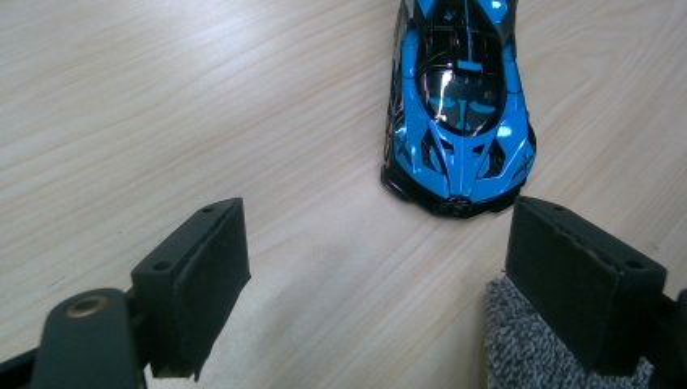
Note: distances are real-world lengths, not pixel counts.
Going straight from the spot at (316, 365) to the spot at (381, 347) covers 2.6cm.
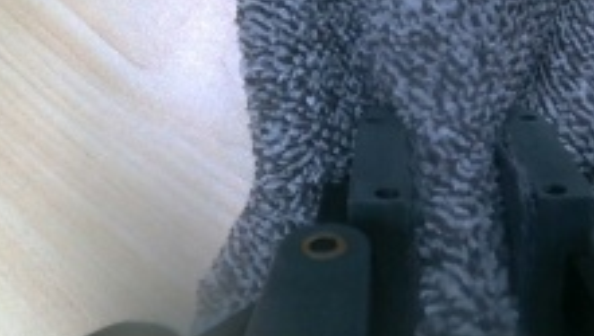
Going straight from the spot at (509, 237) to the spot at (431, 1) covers 3.8cm.
